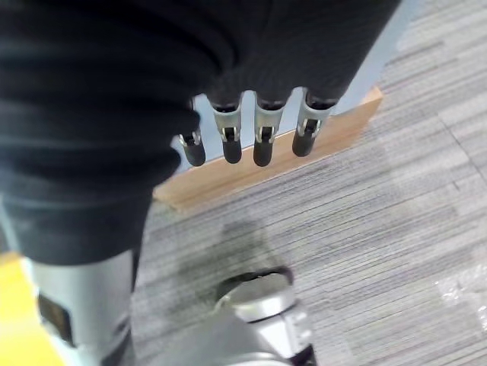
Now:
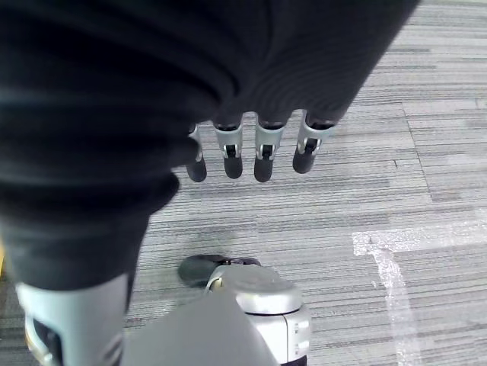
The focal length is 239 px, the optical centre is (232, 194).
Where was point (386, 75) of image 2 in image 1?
[407, 88]
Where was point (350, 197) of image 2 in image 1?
[420, 240]
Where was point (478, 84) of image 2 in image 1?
out of view
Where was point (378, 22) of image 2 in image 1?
on the gripper
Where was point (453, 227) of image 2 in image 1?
out of view
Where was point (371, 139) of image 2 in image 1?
[419, 166]
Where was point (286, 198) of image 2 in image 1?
[350, 263]
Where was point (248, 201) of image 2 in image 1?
[311, 278]
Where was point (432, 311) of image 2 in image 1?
out of view
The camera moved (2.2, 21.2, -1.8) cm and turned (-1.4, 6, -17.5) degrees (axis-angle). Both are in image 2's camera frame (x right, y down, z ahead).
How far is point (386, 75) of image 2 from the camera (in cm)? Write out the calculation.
In image 1: (407, 88)
Lens distortion: small
With the camera's turn undone = (407, 88) rotated by (1.4, -6, 17.5) degrees = (395, 139)
Parallax in y = 139 - 75 = 64 px
Pixels from centre = 139 - 194 = -55 px
Depth = (focal length × move down - pixels from centre × move ahead) / parallax = (239 × 21.2 - (-55) × (-1.8)) / 64 = (5066.8 - 99) / 64 = 4967.8 / 64 = 77.6 cm
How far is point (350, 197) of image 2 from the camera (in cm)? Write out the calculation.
In image 1: (420, 240)
Lens distortion: small
With the camera's turn undone = (420, 240) rotated by (1.4, -6, 17.5) degrees = (362, 278)
Parallax in y = 278 - 197 = 81 px
Pixels from centre = 278 - 194 = 84 px
Depth = (focal length × move down - pixels from centre × move ahead) / parallax = (239 × 21.2 - 84 × (-1.8)) / 81 = (5066.8 - (-151.2)) / 81 = 5218 / 81 = 64.4 cm
